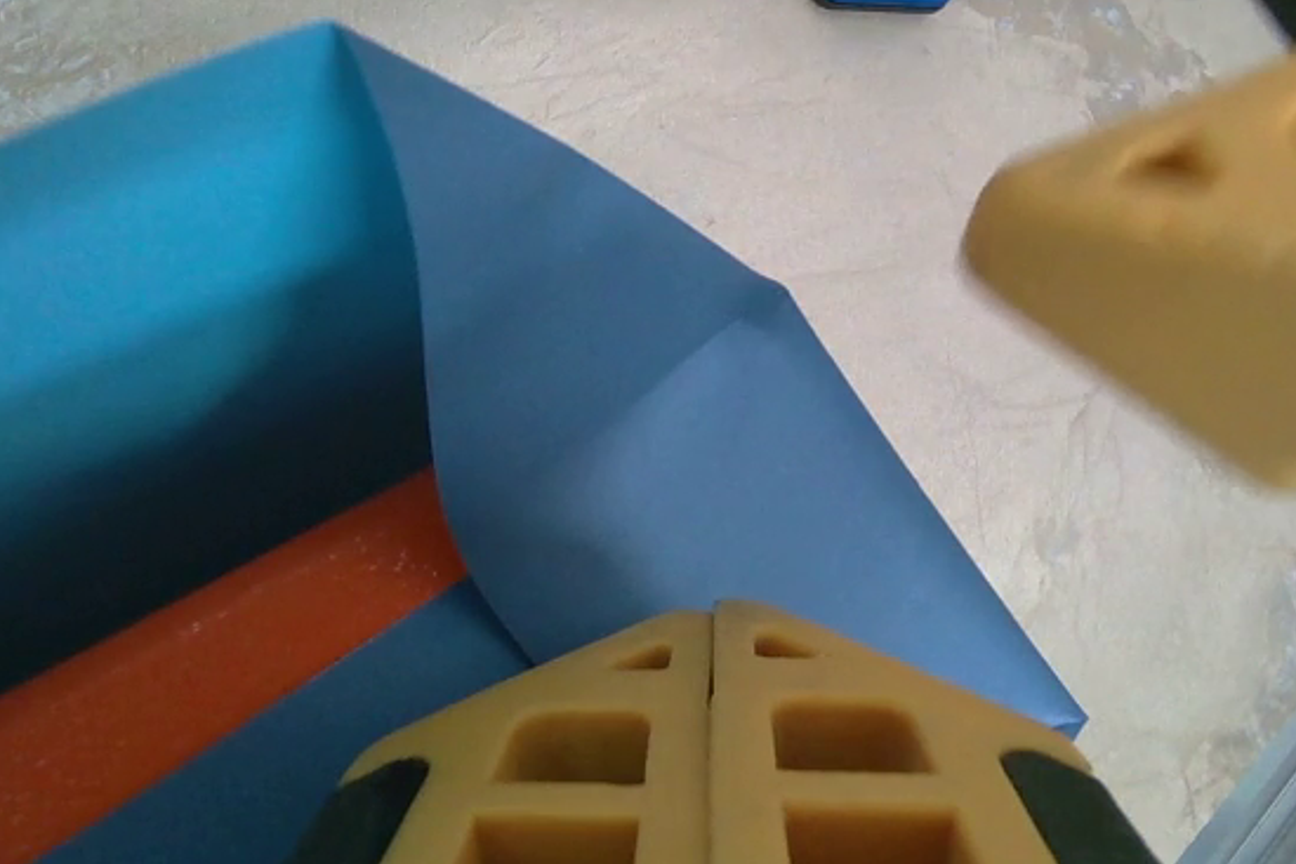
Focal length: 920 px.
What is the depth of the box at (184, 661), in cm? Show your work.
Real span ≈ 1.4 cm
Edges: (156, 615), (228, 733)
Span in the image = √((228 − 156)² + (733 − 615)²) = 138 px
Distance = focal length × real span ÷ span in the image = 920 × 1.4 ÷ 138 = 9.3 cm
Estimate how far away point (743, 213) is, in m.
0.295
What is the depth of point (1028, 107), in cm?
37.4
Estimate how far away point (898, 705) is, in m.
0.070
